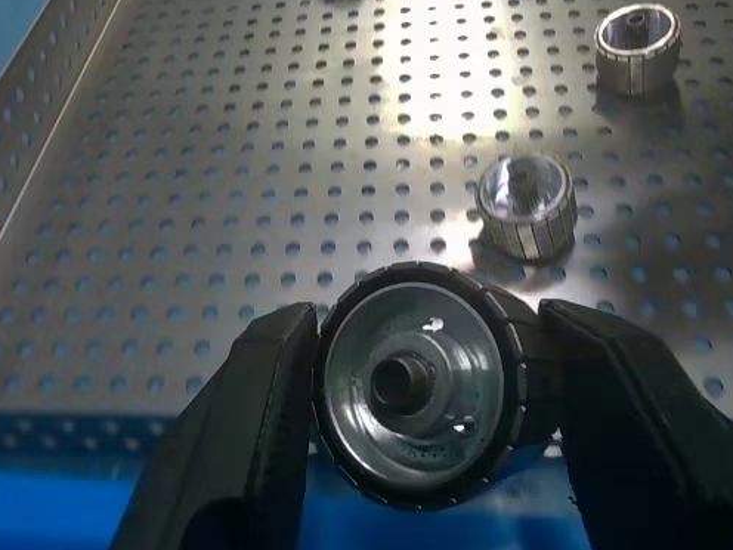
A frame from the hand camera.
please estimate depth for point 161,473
Roughly 2.5 inches
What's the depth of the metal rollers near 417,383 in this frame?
Roughly 3.5 inches
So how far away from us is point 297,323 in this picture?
Roughly 3.6 inches
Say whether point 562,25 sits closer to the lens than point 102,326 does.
No
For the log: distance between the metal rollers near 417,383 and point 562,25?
Roughly 11.0 inches
